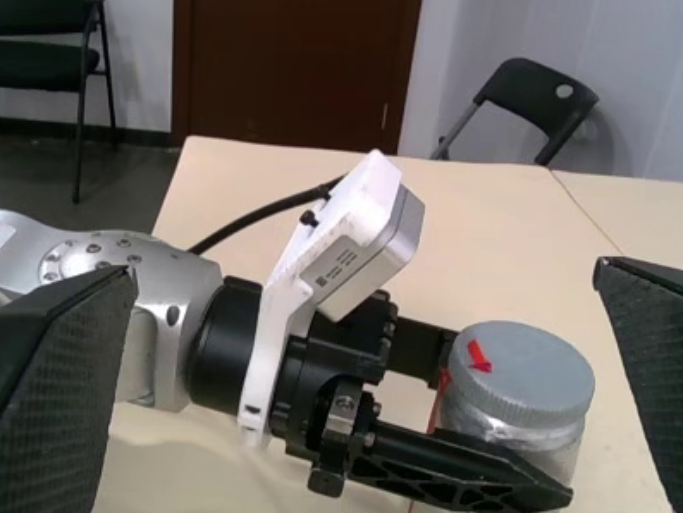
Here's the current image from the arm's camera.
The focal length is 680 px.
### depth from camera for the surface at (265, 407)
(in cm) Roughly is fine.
around 23 centimetres

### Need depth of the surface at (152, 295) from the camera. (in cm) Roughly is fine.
around 24 centimetres

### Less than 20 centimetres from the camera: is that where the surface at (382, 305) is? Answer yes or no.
no

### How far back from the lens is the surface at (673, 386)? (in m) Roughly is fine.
around 0.08 metres

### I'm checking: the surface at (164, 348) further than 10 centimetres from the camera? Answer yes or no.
yes

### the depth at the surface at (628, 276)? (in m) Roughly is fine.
around 0.09 metres

